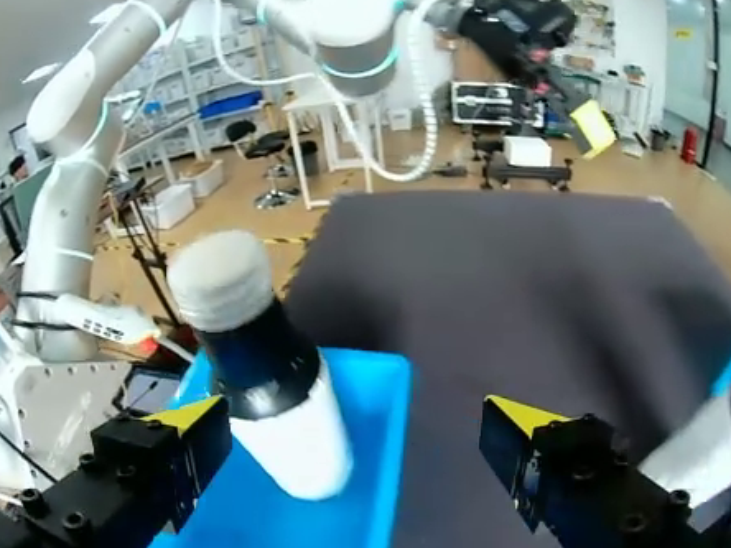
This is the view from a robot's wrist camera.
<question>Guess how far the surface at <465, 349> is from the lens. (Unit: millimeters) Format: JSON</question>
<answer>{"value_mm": 321}</answer>
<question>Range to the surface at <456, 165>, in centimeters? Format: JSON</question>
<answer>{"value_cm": 268.2}</answer>
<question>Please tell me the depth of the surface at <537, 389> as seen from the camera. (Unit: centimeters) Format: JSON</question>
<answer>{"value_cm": 27.5}</answer>
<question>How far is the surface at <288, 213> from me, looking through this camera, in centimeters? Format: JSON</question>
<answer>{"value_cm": 229.8}</answer>
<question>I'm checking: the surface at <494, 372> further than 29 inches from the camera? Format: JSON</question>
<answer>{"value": false}</answer>
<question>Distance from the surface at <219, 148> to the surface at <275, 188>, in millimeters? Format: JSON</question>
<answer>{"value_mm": 2265}</answer>
